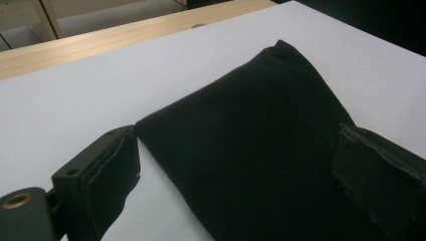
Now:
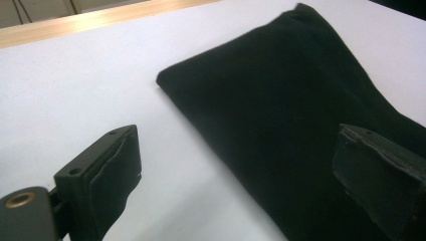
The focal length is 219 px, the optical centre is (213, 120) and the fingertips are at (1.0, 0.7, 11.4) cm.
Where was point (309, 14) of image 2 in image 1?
[289, 51]
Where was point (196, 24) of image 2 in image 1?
[176, 55]
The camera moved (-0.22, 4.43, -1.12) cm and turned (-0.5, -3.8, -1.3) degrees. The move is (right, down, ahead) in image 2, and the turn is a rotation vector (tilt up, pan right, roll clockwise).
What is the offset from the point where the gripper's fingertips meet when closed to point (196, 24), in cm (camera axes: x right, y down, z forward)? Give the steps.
In image 1: (176, 55)
Lens distortion: small
With the camera's turn undone = (176, 55) rotated by (0.5, 3.8, 1.3) degrees = (192, 53)
Parallax in y = 53 - 24 = 29 px
Pixels from centre = 53 - 120 = -67 px
Depth = (focal length * move down - pixels from centre * move ahead) / parallax = (219 * 4.43 - (-67) * (-1.12)) / 29 = (970.17 - 75.04) / 29 = 895.13 / 29 = 30.9 cm
Right of the camera = (x - centre x) * depth / focal length = (196 - 213) * 30.9 / 219 = -2.4 cm
Down from the camera = (y - centre y) * depth / focal length = (24 - 120) * 30.9 / 219 = -13.5 cm
Offset = (right, down, depth) - fingertips = (-2.4, -13.5, 30.9) - (1.0, 0.7, 11.4) = (-3.4, -14.2, 19.5) cm
Between the fingers? no
